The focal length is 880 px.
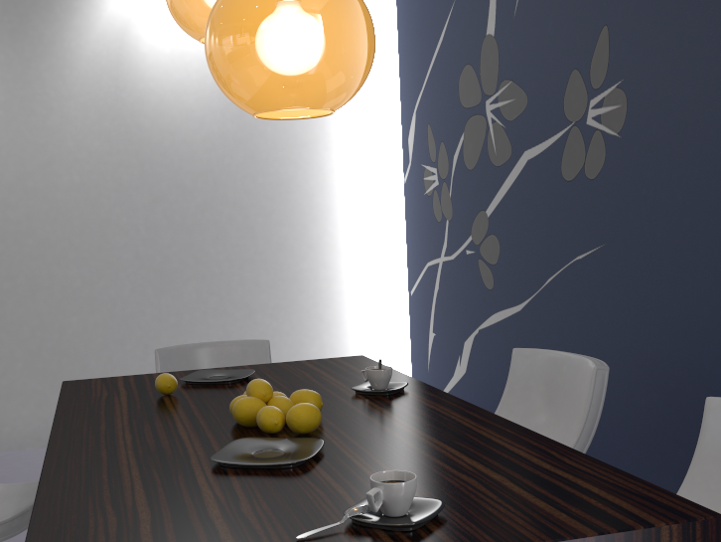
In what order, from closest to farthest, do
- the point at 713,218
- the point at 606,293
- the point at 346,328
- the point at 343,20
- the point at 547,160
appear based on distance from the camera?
1. the point at 343,20
2. the point at 713,218
3. the point at 606,293
4. the point at 547,160
5. the point at 346,328

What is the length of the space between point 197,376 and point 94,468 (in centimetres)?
111

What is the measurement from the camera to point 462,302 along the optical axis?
490 cm

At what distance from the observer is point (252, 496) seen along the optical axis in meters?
1.67

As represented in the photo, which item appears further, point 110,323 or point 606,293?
point 110,323

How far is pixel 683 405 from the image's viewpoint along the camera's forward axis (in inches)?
122

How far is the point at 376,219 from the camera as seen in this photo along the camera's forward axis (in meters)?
5.97

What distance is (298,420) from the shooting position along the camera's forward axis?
2.11m

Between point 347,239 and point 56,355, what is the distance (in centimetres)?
201

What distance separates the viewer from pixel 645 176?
3243mm

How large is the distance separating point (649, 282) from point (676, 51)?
32.1 inches

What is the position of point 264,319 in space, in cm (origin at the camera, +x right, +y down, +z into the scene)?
(-63, 32, 578)

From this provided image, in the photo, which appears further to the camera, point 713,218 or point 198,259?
point 198,259

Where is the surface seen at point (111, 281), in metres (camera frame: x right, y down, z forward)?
(-1.57, 0.07, 5.48)

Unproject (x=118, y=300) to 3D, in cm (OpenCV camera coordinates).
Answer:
(-153, 19, 550)

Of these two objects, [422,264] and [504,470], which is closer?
[504,470]

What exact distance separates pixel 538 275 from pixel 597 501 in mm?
2542

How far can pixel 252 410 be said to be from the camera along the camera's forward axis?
2218mm

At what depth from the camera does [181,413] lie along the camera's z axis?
247cm

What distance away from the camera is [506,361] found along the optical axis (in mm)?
4410

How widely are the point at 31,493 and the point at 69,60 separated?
3383 mm

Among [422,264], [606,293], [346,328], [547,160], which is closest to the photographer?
[606,293]

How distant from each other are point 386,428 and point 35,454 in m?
3.72
